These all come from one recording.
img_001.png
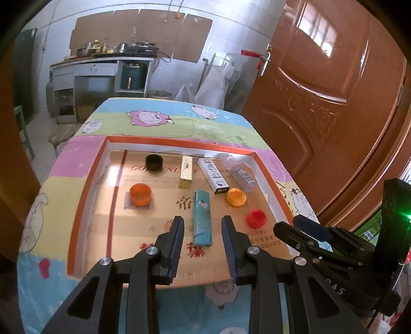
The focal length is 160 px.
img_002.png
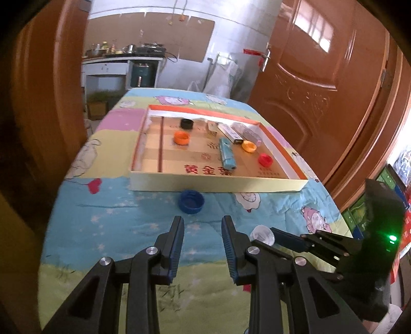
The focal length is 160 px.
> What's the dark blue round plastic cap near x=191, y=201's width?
approx. 32 millimetres
